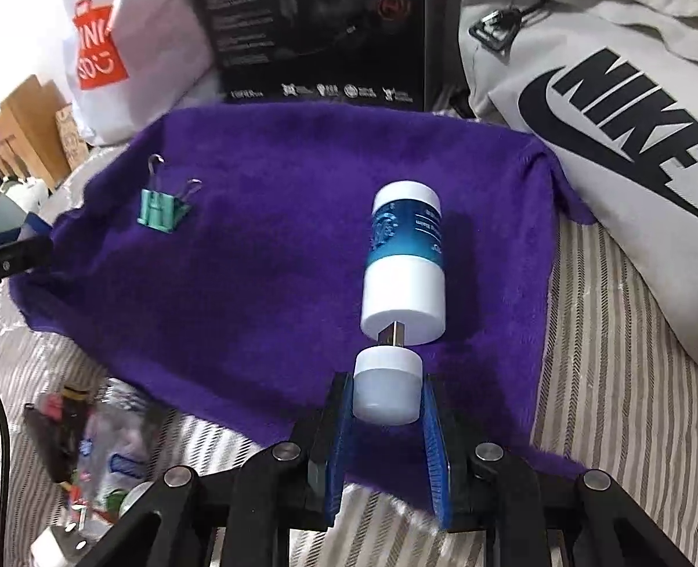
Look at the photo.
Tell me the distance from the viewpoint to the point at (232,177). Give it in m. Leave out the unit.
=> 0.254
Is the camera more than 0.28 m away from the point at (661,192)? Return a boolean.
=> false
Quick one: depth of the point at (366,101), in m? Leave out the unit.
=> 0.287
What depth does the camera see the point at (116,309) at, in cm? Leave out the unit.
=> 20.3
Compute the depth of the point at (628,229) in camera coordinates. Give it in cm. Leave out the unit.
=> 14.4
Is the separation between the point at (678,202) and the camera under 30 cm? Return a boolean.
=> true
